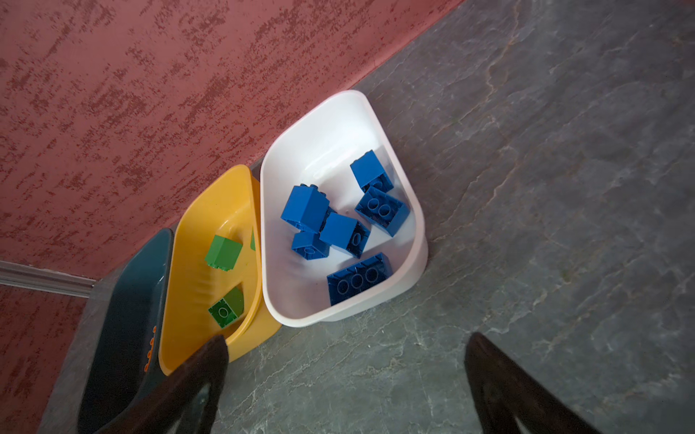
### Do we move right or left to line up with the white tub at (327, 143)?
left

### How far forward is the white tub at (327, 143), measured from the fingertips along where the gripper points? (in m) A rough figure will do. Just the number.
0.30

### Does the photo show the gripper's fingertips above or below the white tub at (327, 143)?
below

